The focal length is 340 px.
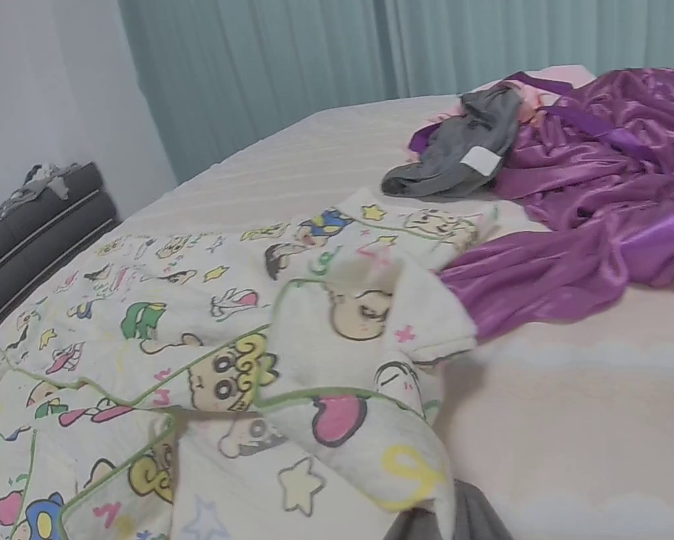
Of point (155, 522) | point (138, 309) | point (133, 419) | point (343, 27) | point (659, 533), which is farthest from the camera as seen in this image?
point (343, 27)

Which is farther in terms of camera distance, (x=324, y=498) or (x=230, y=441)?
(x=230, y=441)

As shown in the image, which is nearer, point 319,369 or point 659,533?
point 659,533

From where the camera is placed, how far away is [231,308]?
0.749ft

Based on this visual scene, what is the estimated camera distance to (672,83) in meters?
0.232

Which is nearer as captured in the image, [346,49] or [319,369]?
[319,369]

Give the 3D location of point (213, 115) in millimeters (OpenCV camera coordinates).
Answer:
(-753, -896, 1980)

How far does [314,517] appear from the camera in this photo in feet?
0.354

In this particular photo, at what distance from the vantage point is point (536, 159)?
0.250 meters

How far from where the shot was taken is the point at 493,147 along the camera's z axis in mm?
280

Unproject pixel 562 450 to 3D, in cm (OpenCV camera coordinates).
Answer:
(7.9, 6.6, 9.5)

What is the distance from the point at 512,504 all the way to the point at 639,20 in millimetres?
1726

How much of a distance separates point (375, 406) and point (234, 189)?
522mm

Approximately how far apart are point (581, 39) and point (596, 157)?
138.3 centimetres

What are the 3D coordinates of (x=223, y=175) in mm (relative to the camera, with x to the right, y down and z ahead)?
(-236, -193, 711)

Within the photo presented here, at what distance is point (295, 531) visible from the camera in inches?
4.14

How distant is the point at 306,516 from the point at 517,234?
0.606 feet

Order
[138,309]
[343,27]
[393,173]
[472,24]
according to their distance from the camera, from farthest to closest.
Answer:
1. [343,27]
2. [472,24]
3. [393,173]
4. [138,309]

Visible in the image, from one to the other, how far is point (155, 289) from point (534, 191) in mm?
330

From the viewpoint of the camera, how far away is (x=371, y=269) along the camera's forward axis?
16.3cm

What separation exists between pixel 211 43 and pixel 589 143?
2071mm

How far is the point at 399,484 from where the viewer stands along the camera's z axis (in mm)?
84

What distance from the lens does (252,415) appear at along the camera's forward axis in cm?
15.7
